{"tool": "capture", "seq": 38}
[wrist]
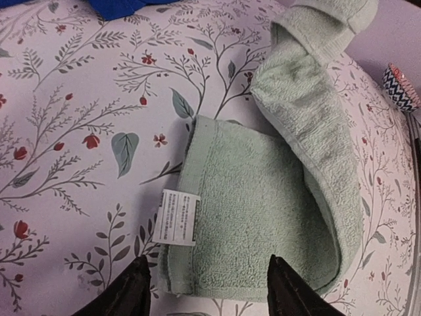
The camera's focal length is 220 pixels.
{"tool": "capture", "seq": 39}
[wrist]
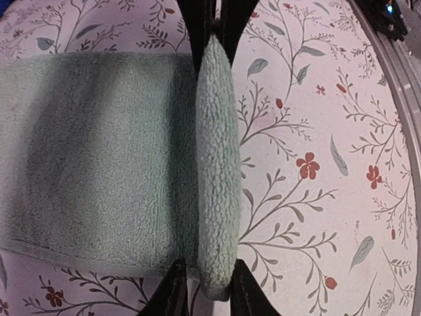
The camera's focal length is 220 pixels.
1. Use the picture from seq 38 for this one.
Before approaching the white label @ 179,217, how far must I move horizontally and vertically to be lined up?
0.7 in left, 0.0 in up.
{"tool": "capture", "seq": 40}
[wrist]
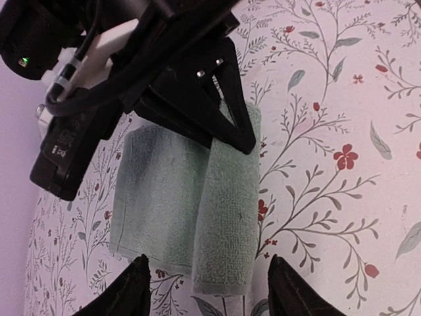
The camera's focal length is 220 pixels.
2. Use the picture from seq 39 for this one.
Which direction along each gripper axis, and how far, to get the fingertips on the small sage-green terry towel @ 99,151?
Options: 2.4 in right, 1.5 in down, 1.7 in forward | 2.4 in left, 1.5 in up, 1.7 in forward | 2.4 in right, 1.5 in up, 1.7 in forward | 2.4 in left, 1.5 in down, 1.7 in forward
2.4 in left, 1.5 in up, 1.7 in forward
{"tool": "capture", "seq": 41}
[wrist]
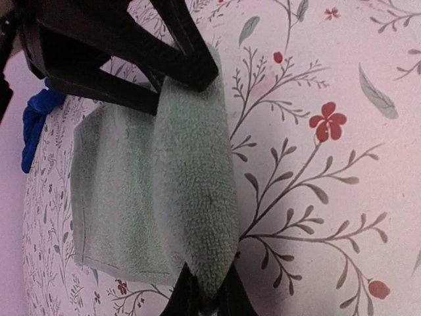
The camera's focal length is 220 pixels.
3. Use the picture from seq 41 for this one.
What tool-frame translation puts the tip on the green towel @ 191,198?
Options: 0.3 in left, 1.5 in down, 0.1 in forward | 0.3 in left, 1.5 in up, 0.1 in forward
0.3 in left, 1.5 in up, 0.1 in forward
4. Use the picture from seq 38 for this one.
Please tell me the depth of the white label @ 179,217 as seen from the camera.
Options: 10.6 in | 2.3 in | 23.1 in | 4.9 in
4.9 in
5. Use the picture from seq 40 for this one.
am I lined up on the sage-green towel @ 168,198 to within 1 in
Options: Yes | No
No
